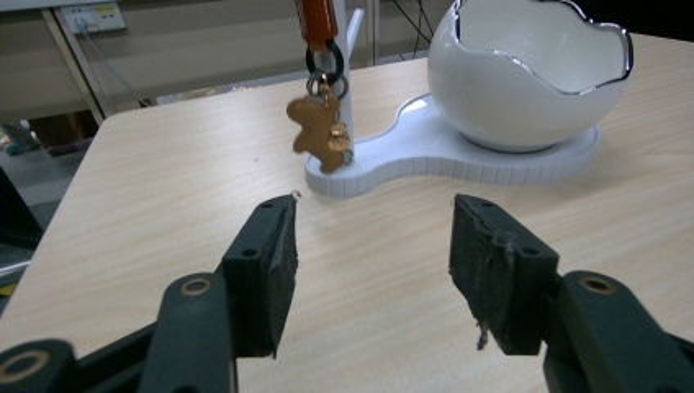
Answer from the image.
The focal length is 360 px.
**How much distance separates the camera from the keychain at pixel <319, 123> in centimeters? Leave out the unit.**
24

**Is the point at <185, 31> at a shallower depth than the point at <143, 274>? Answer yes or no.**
no

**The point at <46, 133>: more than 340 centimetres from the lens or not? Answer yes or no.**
no

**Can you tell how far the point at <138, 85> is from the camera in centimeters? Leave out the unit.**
138

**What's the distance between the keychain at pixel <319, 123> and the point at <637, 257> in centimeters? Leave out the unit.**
20

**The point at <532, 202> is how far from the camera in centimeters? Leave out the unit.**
24

